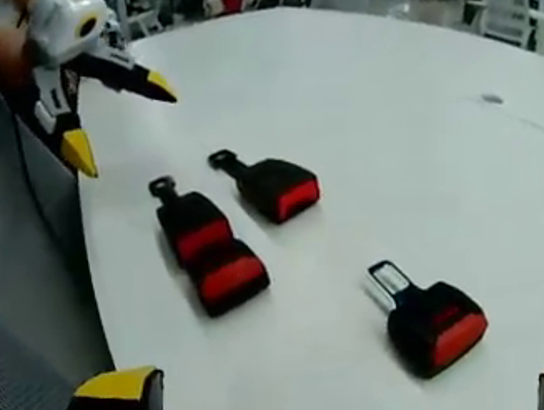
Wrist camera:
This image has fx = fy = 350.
Let me know the depth of the spot at 464,154.
A) 71.3cm
B) 37.5cm
B)
Need depth of the spot at 163,337 from the camera.
A) 36.5cm
B) 56.9cm
C) 15.1cm
D) 23.5cm
D)
Would the spot at 396,194 be farther from the viewpoint than the spot at 343,5?
A) Yes
B) No
B)
Work out how far the spot at 123,297 is from the camera's viewpoint.
A) 26.8cm
B) 56.7cm
A)
Which lies at the greater depth: the spot at 343,360 or the spot at 240,122?
A) the spot at 343,360
B) the spot at 240,122
B)
distance from the spot at 343,360 to the spot at 343,5?
A) 169.6cm
B) 536.0cm
C) 95.4cm
D) 301.5cm
A)
